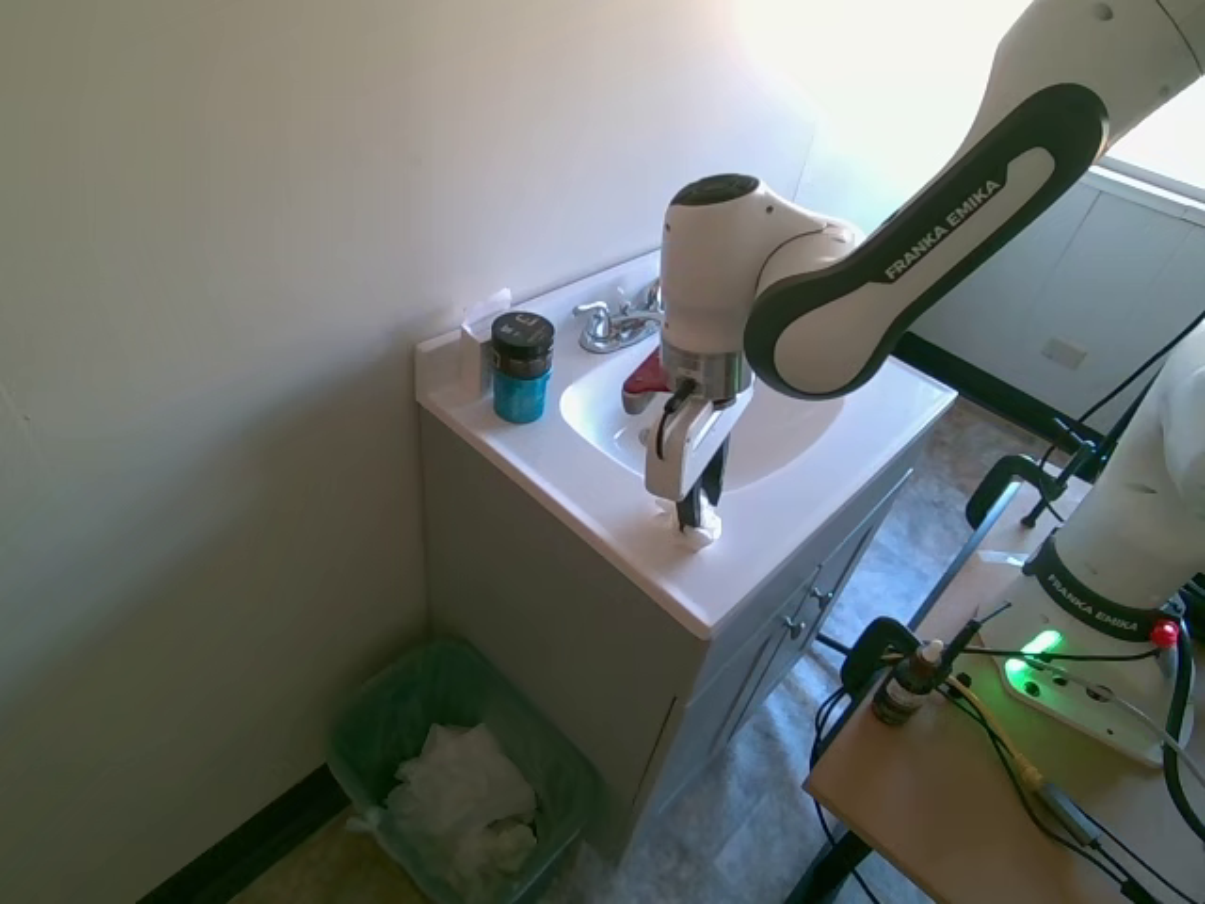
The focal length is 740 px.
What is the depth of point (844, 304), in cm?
49.3
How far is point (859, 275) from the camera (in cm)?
48.6
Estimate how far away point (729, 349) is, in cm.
62.3
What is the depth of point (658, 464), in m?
0.642
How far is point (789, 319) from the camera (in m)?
0.506
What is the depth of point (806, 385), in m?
0.526
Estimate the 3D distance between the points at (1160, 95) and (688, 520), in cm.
48.8
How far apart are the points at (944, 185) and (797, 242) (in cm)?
13.1
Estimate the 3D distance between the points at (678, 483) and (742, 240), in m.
0.209
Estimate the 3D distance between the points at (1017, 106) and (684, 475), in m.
0.355
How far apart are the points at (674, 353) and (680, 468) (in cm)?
10.0
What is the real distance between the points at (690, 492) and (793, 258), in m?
0.255
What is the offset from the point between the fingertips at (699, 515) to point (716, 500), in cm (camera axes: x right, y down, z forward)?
2.0, -1.5, 1.2
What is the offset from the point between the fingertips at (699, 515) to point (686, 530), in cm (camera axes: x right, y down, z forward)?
-1.7, 1.3, -2.6
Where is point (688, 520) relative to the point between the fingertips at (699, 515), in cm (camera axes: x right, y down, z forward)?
-1.7, 0.2, -3.9
